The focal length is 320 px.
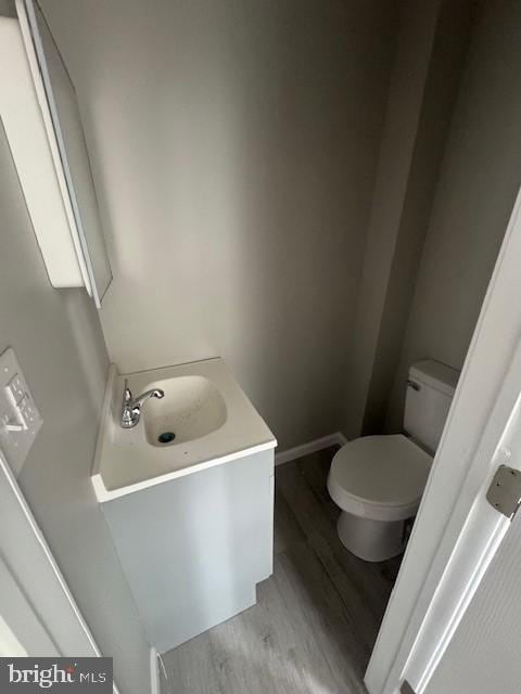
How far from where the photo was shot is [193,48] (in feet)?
3.37

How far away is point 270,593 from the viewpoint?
1387 mm

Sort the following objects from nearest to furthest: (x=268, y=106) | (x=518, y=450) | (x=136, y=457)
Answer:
1. (x=518, y=450)
2. (x=136, y=457)
3. (x=268, y=106)

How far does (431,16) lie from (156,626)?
2.38m

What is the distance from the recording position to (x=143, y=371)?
1.44 metres

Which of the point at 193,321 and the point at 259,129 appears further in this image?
the point at 193,321

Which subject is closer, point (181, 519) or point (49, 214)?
point (49, 214)

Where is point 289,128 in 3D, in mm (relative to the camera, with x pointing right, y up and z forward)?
(113, 856, 1237)

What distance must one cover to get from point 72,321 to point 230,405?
1.99 ft

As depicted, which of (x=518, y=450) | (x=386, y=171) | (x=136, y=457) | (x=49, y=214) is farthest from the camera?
(x=386, y=171)

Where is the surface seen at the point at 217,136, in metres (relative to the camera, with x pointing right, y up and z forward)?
(-0.16, 0.77, 1.16)

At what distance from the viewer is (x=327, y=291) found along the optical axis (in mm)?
1643

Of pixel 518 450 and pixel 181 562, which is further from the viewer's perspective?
pixel 181 562

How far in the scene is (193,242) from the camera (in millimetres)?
1292

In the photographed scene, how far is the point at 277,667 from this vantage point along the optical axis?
1.17 m

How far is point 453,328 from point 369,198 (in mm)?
718

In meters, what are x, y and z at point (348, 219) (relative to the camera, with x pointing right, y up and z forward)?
(0.42, 0.61, 1.51)

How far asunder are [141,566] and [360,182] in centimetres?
174

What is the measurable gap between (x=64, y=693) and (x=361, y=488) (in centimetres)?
109

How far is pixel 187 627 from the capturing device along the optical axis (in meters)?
1.22

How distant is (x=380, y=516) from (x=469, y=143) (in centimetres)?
153

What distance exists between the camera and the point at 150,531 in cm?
96

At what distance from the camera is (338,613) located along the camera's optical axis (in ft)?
4.33
